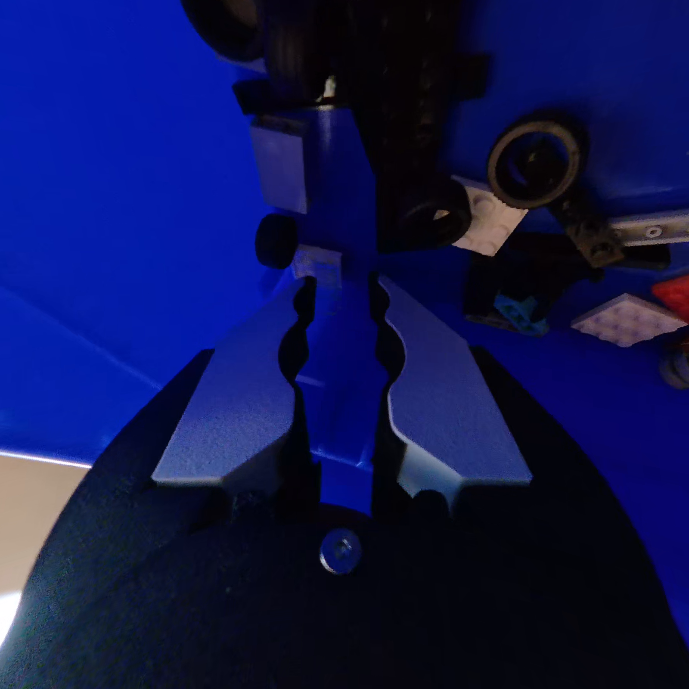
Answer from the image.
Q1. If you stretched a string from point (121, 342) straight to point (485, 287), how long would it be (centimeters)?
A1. ~11.9 centimetres

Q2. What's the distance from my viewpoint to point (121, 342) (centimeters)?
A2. ~8.7 centimetres

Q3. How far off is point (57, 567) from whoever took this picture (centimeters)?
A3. ~5.5 centimetres

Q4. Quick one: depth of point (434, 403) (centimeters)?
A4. ~8.0 centimetres

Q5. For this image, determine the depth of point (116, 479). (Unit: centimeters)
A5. ~6.6 centimetres

